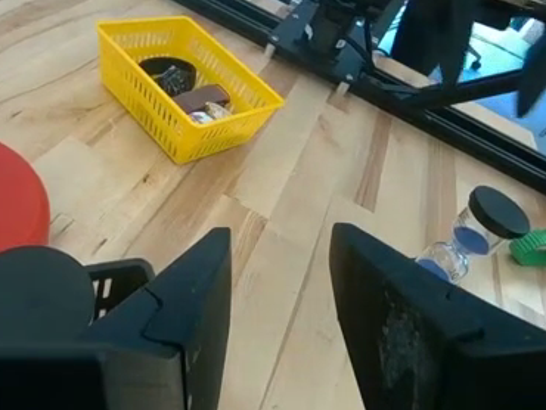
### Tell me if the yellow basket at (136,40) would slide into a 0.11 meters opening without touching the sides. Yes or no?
no

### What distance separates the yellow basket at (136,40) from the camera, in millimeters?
464

